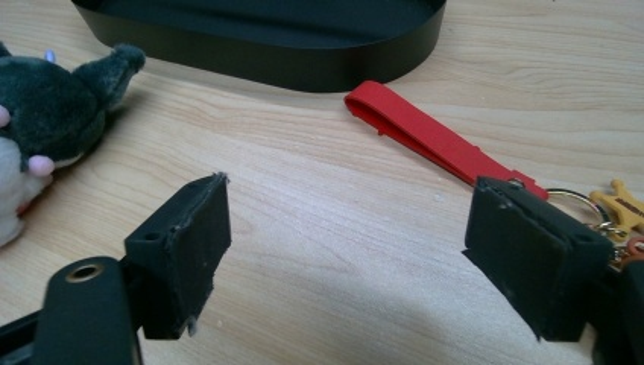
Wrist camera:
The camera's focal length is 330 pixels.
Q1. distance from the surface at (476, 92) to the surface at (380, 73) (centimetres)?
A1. Best guess: 5.7 cm.

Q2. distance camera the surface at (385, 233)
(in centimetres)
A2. Somewhere near 14.4 cm.

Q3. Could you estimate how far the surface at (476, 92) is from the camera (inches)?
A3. About 7.6 in.

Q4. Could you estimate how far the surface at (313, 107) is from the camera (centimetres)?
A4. It's 19.5 cm away.

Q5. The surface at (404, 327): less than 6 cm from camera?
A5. No

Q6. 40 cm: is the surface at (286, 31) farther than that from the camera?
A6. No

